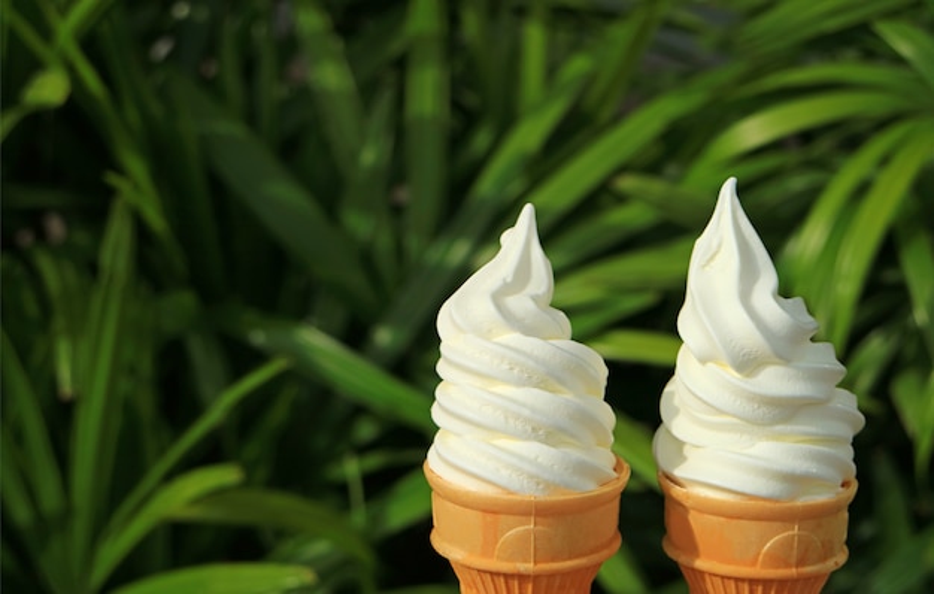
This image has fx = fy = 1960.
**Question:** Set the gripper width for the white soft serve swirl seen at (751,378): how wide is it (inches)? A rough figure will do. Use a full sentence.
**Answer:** From the image, the width of the white soft serve swirl seen at (751,378) is estimated at 2in.

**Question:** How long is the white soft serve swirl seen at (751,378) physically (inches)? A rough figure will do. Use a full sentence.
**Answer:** Along its longest axis, the white soft serve swirl seen at (751,378) measures 3in.

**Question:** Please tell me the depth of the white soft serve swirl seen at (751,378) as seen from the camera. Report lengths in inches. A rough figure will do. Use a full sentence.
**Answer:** In camera coordinates, the white soft serve swirl seen at (751,378) has a depth of 21in.

